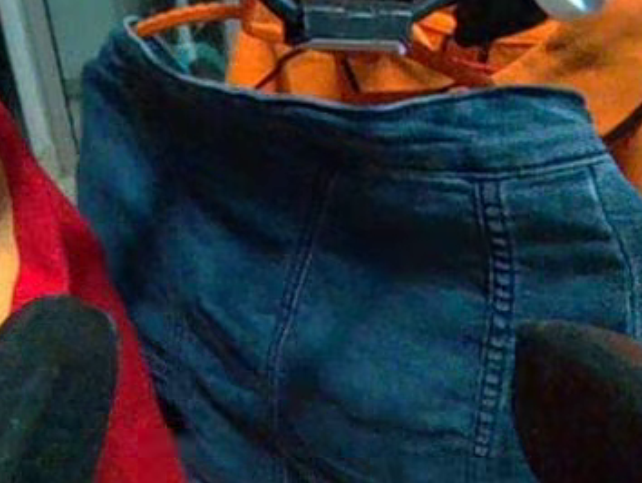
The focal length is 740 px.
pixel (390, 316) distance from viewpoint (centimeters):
35
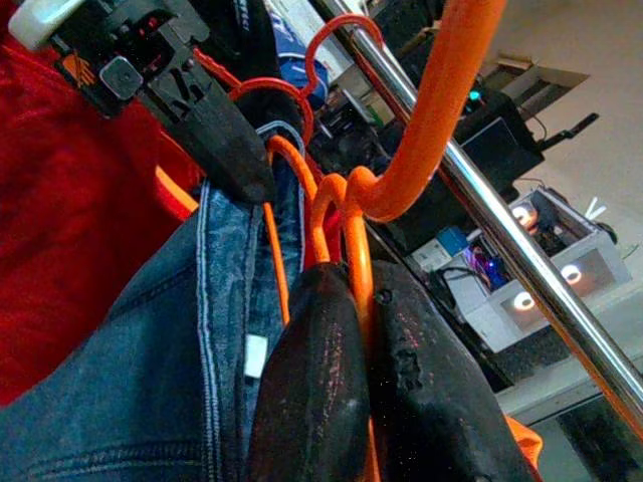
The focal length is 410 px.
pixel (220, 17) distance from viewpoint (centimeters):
40
